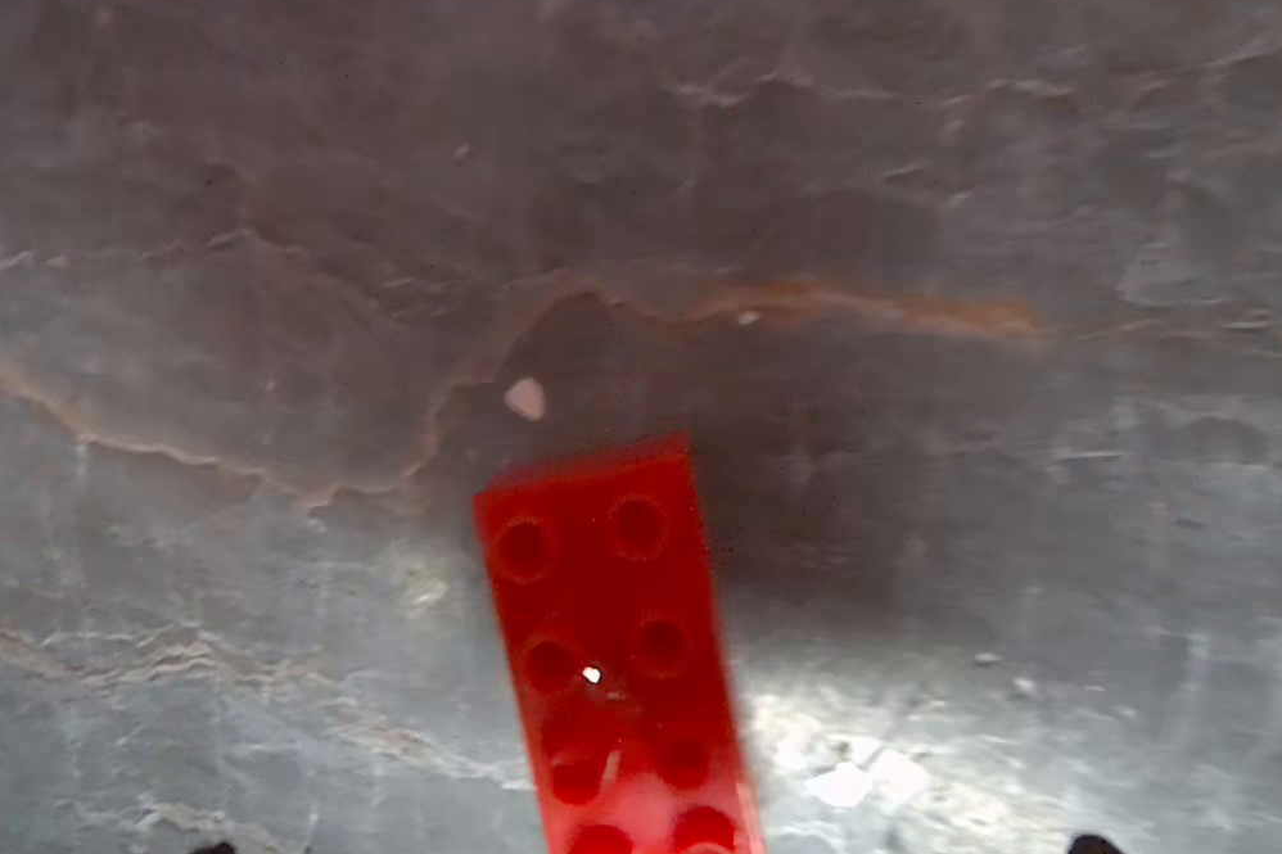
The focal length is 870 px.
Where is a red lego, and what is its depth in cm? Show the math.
Pixel: (592, 534)
Edge pixels: (518, 704), (724, 665)
Apparent size = sqrt((724 - 518)^2 + (704 - 665)^2) = 210 px
Physical size ≈ 3.0 cm
Distance = focal length * physical size / apparent size = 870 * 3.0 / 210 = 12.4 cm
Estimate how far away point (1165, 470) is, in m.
0.13
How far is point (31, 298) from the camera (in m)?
0.15
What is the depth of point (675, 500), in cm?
11.9
